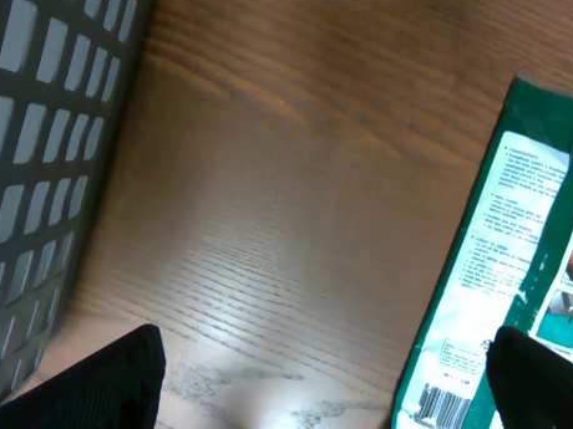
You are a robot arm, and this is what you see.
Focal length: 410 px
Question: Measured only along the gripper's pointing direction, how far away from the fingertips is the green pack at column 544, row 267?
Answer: 17.2 centimetres

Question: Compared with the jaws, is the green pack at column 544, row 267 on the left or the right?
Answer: right

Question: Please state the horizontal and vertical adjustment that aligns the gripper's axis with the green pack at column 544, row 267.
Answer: 16.1 centimetres to the right; 9.7 centimetres down

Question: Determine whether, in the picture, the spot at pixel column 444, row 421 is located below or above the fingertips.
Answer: below

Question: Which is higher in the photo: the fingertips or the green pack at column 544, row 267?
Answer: the green pack at column 544, row 267

